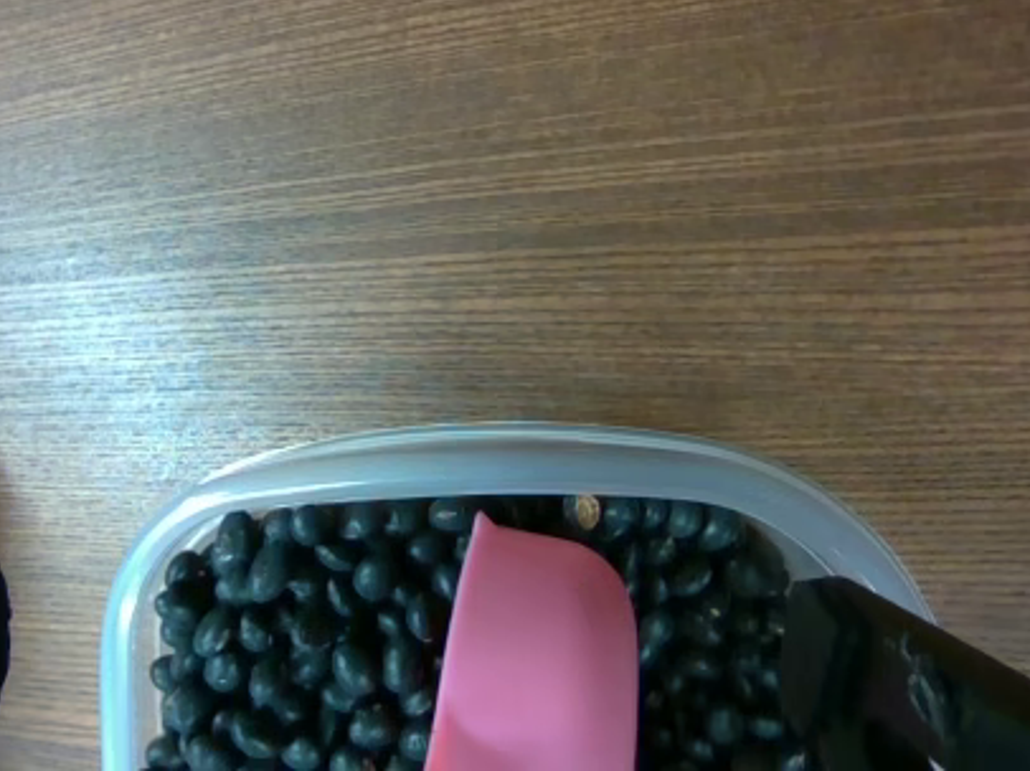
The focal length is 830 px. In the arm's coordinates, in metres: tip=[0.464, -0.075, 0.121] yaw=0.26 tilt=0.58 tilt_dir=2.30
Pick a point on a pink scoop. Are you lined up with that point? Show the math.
Pink scoop: pixel (536, 683)
Spot straight below the gripper: (518, 513)
Error right in the picture: about 0.008 m
Error up in the picture: about -0.026 m
Picture right, in the arm's axes = (cos(yaw), sin(yaw)) = (cos(0.26), sin(0.26)) = (0.966, 0.257)
Picture up, in the arm's axes = (-sin(yaw), cos(yaw)) = (-0.257, 0.966)
Move = error right * picture right + error up * picture up = 0.008 * (0.966, 0.257) + (-0.026) * (-0.257, 0.966) = (0.014, -0.023) m
Target = tip + move = (0.464, -0.075) + (0.014, -0.023) = (0.478, -0.098) m
Distance to move = sqrt(0.014^2 + (-0.023)^2) = 0.027 m
Lined up (within 0.02 m)? 0.027 >= 0.02, so no
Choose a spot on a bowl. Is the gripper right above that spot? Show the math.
Bowl: pixel (513, 457)
Spot straight below the gripper: (518, 513)
Error right in the picture: about 0.002 m
Error up in the picture: about 0.012 m
Picture right, in the arm's axes = (cos(yaw), sin(yaw)) = (cos(0.26), sin(0.26)) = (0.966, 0.257)
Picture up, in the arm's axes = (-sin(yaw), cos(yaw)) = (-0.257, 0.966)
Move = error right * picture right + error up * picture up = 0.002 * (0.966, 0.257) + 0.012 * (-0.257, 0.966) = (-0.001, 0.012) m
Target = tip + move = (0.464, -0.075) + (-0.001, 0.012) = (0.463, -0.063) m
Distance to move = sqrt((-0.001)^2 + 0.012^2) = 0.012 m
Lined up (within 0.02 m)? 0.012 < 0.02, so yes
